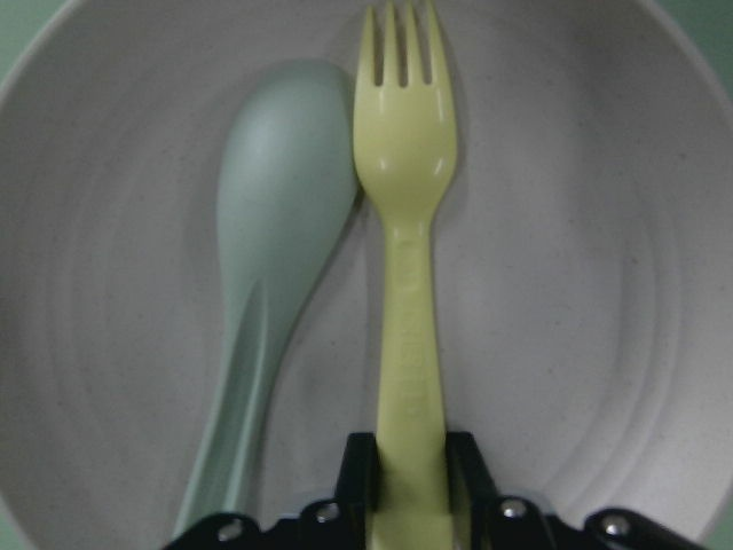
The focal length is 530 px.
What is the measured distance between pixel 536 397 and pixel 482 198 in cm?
5.8

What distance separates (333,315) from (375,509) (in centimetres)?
5.2

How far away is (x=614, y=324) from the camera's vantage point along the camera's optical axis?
14.7cm

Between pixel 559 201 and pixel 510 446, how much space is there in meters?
0.070

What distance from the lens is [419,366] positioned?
5.62 inches

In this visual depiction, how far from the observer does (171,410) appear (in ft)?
0.476

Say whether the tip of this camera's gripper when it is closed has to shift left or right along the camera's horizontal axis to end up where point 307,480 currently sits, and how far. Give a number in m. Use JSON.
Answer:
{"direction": "left", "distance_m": 0.029}

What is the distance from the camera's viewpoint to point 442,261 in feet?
0.479

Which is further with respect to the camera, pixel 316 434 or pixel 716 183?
pixel 316 434

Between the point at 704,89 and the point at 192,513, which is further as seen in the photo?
the point at 192,513

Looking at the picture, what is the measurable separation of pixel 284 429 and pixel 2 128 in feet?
0.328

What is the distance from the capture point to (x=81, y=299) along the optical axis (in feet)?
0.455

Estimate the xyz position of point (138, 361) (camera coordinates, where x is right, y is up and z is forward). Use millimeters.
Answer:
(-62, -23, 143)

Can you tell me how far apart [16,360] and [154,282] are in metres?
0.038

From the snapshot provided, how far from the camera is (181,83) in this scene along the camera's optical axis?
0.133m

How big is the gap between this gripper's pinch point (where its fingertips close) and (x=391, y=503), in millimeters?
20

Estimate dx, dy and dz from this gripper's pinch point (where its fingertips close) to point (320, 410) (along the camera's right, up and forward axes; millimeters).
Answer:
(-26, 20, -12)

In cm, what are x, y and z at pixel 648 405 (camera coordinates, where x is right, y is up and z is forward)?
(7.6, -3.5, 14.4)

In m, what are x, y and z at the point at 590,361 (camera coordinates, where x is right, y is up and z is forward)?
(0.062, -0.024, 0.148)

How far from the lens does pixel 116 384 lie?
14.2 cm

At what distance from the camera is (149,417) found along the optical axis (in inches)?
5.69

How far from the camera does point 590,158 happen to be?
0.465ft

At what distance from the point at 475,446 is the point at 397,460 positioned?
0.074ft
